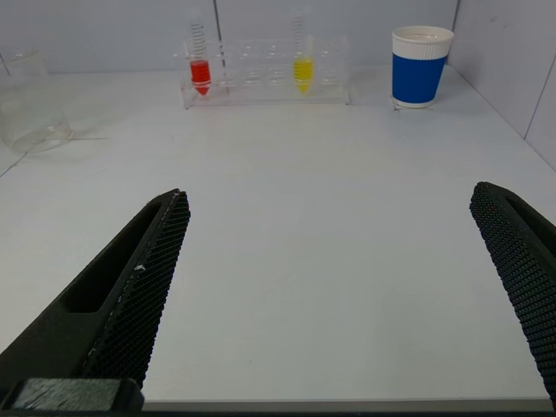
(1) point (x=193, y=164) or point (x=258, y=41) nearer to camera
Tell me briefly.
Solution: point (x=193, y=164)
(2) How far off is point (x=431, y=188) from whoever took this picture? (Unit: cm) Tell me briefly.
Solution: About 36.5 centimeters.
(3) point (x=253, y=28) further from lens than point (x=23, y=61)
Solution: yep
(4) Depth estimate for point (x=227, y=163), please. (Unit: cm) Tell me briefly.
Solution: 42.7 centimeters.
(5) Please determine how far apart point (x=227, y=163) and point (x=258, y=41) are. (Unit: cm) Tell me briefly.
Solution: approx 33.5 centimeters
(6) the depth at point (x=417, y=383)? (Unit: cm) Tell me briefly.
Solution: It's about 21.4 centimeters away.
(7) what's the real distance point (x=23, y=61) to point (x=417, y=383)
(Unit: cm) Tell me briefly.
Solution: It's about 48.2 centimeters.
